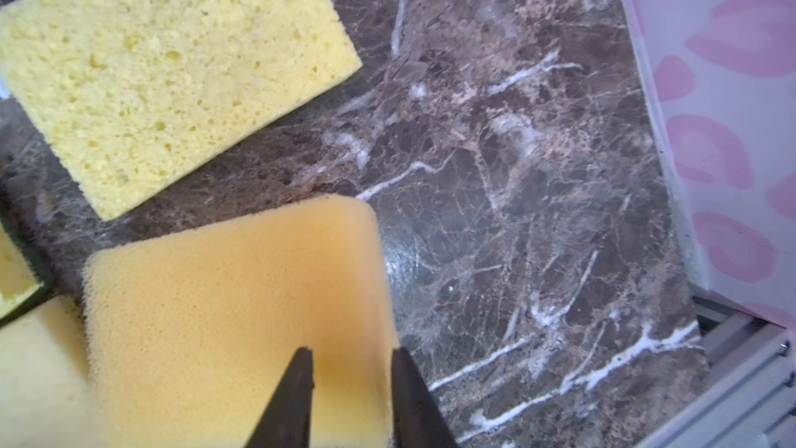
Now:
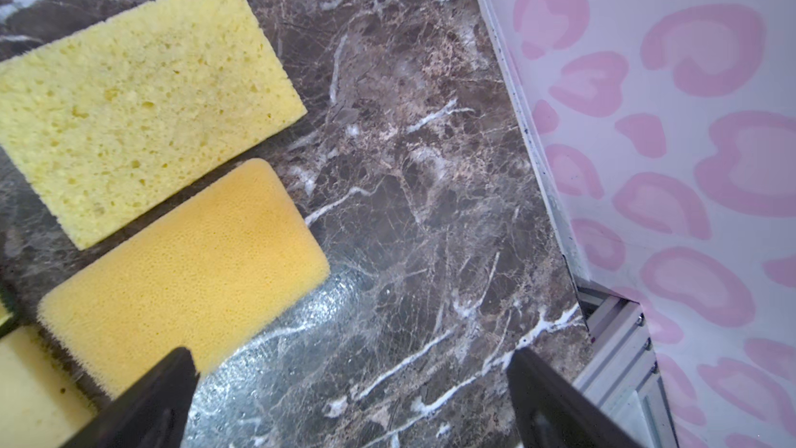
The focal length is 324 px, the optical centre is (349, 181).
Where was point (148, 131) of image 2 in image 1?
[173, 87]
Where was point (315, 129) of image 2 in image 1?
[372, 88]
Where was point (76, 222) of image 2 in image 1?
[98, 190]
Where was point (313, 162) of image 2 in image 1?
[367, 129]
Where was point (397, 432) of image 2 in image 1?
hidden
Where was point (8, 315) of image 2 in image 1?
[39, 284]
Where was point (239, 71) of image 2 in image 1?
[280, 11]
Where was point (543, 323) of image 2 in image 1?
[646, 341]
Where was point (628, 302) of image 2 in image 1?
[767, 324]
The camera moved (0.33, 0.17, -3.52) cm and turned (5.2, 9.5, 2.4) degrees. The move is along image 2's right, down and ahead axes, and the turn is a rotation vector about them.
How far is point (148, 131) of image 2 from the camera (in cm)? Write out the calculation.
Match in image 1: (173, 87)
Lens distortion: small
With the camera's turn undone = (173, 87) rotated by (-5.2, -9.5, -2.4) degrees = (97, 119)
Parallax in x = 97 - 148 = -51 px
Pixels from centre = 97 - 349 = -252 px
Depth = (focal length * move right - pixels from centre * move ahead) / parallax = (324 * 0.33 - (-252) * (-3.52)) / (-51) = (106.92 - 887.04) / (-51) = -780.12 / (-51) = 15.3 cm
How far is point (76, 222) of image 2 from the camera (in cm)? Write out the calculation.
Match in image 1: (98, 190)
Lens distortion: small
With the camera's turn undone = (98, 190) rotated by (-5.2, -9.5, -2.4) degrees = (-3, 237)
Parallax in x = -3 - 76 = -79 px
Pixels from centre = -3 - 349 = -352 px
Depth = (focal length * move right - pixels from centre * move ahead) / parallax = (324 * 0.33 - (-352) * (-3.52)) / (-79) = (106.92 - 1239.04) / (-79) = -1132.12 / (-79) = 14.3 cm
